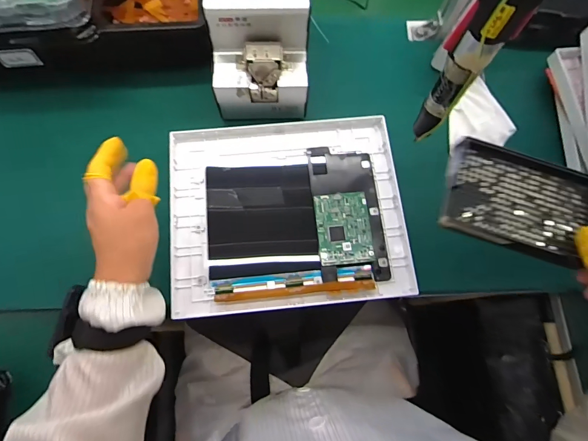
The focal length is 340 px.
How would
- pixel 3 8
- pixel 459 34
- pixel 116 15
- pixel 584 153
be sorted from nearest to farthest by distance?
pixel 459 34 < pixel 3 8 < pixel 584 153 < pixel 116 15

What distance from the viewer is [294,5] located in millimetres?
398

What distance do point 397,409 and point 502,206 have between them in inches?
10.00

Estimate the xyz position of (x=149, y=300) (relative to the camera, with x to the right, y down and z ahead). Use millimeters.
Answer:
(-144, 80, 341)

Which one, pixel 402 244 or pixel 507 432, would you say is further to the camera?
pixel 507 432

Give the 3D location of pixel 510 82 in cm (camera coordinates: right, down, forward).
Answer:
(35.8, -22.9, 57.6)

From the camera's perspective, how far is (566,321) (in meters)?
0.46

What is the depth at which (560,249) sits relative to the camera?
309mm

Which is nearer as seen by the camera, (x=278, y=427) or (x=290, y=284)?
(x=278, y=427)

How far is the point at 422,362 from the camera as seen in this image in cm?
99.8

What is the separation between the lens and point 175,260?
0.44m

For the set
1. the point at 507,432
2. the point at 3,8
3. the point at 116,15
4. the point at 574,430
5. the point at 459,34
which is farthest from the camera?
the point at 507,432

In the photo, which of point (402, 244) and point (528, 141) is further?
point (528, 141)

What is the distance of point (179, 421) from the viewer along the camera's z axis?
594 millimetres

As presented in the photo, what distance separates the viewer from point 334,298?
0.43 meters

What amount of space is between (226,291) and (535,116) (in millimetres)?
539

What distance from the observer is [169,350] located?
2.851ft

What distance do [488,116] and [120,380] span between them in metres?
0.58

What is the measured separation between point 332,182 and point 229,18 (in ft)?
0.79

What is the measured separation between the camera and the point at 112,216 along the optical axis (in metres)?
0.32

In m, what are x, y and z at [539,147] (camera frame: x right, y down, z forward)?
(0.382, -0.114, 0.544)

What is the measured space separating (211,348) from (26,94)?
1.783ft

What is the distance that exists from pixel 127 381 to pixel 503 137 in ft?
1.86
